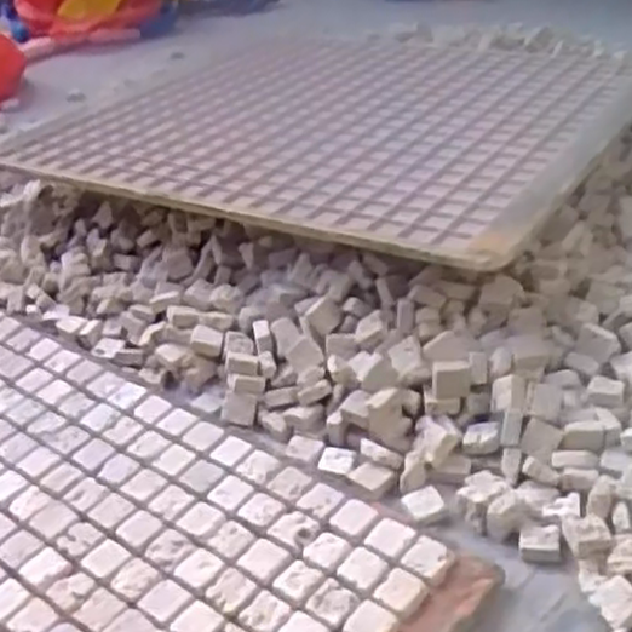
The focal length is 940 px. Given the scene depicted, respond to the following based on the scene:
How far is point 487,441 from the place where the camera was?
0.41 m

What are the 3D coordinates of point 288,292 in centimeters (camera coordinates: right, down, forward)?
(-1.4, -1.2, 47.2)

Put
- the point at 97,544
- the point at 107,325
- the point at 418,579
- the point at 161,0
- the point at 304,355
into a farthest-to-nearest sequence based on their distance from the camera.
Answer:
1. the point at 161,0
2. the point at 107,325
3. the point at 304,355
4. the point at 97,544
5. the point at 418,579

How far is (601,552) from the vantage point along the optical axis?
0.35m

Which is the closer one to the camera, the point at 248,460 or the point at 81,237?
the point at 248,460

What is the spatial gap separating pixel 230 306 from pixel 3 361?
123 millimetres

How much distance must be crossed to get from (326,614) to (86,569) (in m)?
0.10

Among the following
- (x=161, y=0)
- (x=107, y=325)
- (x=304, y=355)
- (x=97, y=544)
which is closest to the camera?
(x=97, y=544)

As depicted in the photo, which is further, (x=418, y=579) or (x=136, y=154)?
(x=136, y=154)

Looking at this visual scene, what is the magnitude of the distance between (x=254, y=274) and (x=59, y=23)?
59.0cm

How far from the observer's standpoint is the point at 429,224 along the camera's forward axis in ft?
1.48

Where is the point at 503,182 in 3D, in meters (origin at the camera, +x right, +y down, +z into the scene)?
(0.097, -0.069, 0.483)

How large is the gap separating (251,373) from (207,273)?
80 mm

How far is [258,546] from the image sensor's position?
0.38 metres

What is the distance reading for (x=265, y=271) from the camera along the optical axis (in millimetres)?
500

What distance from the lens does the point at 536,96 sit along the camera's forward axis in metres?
0.59

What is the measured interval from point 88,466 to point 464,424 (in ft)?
0.55

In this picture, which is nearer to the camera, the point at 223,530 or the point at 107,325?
the point at 223,530

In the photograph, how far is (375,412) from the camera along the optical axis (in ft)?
1.38

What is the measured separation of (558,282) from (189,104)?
300mm

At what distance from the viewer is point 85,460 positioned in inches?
16.92

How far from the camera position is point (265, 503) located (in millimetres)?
395

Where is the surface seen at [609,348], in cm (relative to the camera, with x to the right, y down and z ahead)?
(13.4, 1.5, 42.7)
